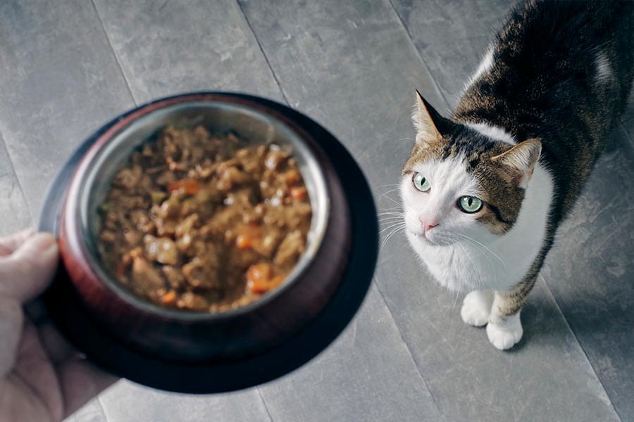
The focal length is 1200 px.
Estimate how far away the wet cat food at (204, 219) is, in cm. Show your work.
Edge pixels: (99, 217), (312, 217)
Real size ≈ 11.3 cm
Size in pixels = 312 - 99 = 213 px
Depth = focal length × real size / size in pixels = 1200 × 11.3 / 213 = 63.7 cm
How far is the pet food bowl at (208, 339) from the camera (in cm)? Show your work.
Edge pixels: (38, 227), (378, 227)
Real size ≈ 18.0 cm
Size in pixels = 378 - 38 = 340 px
Depth = focal length × real size / size in pixels = 1200 × 18.0 / 340 = 63.5 cm
